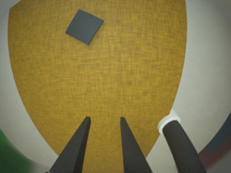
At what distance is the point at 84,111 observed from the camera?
0.254 metres

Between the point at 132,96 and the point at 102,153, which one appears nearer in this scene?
the point at 132,96

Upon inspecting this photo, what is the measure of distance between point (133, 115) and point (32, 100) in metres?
0.331

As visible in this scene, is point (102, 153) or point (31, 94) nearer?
point (31, 94)

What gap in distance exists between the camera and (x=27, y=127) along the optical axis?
4.108 feet

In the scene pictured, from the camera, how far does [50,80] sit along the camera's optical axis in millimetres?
211

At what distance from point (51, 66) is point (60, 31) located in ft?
0.281

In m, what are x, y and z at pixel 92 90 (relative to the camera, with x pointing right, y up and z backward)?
(-0.056, -0.009, -0.228)

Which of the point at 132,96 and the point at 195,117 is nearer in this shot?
the point at 132,96

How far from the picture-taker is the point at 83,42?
0.174 meters

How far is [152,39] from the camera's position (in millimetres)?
184

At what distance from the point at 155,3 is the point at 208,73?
4.913ft

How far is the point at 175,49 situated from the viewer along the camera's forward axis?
192 millimetres

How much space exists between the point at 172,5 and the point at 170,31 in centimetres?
7.0

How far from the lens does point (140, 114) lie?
26.9 cm

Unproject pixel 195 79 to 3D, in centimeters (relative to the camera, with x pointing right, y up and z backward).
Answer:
(105.1, 10.1, -96.0)

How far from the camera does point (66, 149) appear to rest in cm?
7.6

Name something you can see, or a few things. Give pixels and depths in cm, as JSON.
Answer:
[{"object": "tile", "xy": [83, 26], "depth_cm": 16.0}]
